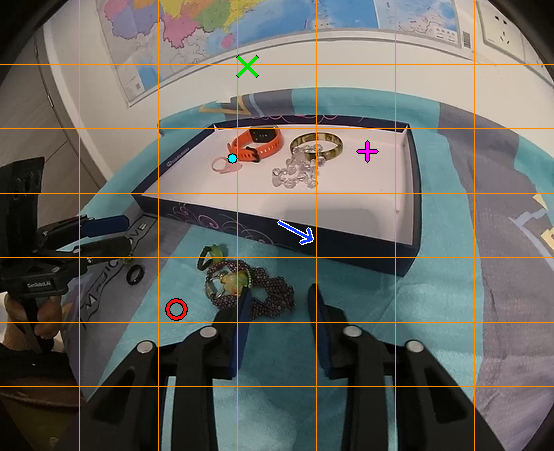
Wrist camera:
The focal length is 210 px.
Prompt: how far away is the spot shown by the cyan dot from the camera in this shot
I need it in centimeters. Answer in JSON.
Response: {"estimate_cm": 26.2}

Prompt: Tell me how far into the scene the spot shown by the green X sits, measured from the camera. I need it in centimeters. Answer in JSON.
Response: {"estimate_cm": 30.8}

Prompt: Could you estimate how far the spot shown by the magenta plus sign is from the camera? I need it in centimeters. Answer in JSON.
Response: {"estimate_cm": 21.1}

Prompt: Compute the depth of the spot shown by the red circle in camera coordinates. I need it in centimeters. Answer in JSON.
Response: {"estimate_cm": 14.1}

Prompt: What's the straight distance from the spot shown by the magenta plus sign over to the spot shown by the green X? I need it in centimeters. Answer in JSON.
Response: {"estimate_cm": 30.2}

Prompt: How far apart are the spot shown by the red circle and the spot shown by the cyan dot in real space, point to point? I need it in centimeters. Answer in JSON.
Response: {"estimate_cm": 20.2}

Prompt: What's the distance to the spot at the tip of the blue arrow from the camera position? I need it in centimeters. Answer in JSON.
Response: {"estimate_cm": 12.9}

